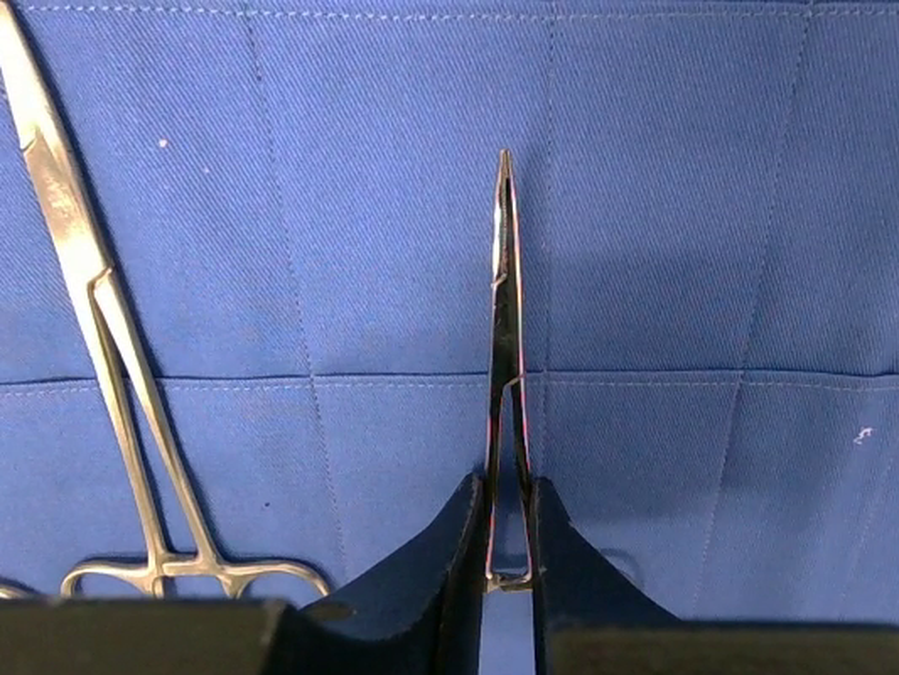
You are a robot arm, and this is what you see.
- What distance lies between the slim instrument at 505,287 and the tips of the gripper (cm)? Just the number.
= 4.7
